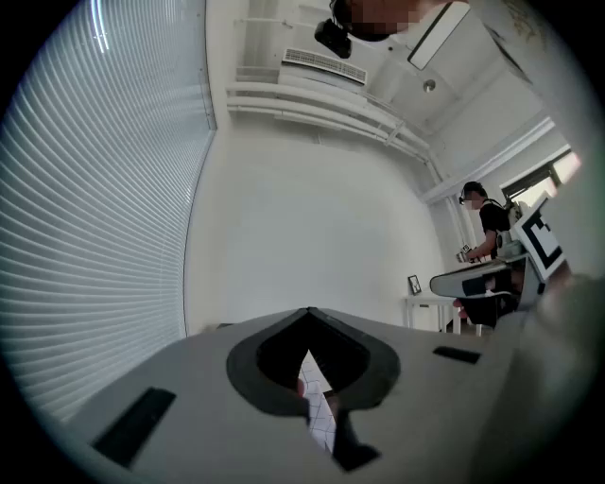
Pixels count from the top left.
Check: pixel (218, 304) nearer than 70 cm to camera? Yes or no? No.
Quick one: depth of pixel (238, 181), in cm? 115 cm.
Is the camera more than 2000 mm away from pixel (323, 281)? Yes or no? No.
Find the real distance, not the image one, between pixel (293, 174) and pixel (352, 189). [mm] 636 mm.
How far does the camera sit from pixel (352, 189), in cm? 143 cm.
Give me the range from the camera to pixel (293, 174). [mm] 1302 mm.
